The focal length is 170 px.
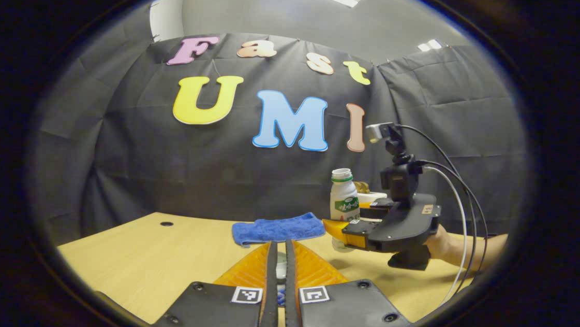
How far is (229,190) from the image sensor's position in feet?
2.24

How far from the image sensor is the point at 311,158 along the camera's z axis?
779mm

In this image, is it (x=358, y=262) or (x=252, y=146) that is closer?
(x=358, y=262)

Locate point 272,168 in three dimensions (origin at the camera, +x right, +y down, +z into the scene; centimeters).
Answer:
(-7.7, 2.3, 73.0)

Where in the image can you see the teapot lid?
[281,264]

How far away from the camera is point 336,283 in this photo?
0.206 ft

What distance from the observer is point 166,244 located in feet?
1.08

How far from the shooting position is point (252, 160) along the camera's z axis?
2.328ft

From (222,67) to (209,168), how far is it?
0.64 metres

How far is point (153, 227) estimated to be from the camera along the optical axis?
1.379 feet

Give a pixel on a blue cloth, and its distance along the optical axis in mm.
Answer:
(278, 229), 534 mm

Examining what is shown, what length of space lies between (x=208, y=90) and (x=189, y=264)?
81.4 cm

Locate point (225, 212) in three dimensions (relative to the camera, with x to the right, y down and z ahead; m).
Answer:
(-0.285, 0.248, 0.678)

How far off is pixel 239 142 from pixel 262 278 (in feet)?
2.23

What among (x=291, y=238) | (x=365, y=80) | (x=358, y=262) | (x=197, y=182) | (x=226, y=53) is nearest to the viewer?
(x=358, y=262)

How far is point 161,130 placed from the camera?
1.967ft

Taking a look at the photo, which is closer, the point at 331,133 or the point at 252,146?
the point at 252,146

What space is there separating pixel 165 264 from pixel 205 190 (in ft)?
1.48

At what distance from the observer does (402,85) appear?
88.7 centimetres
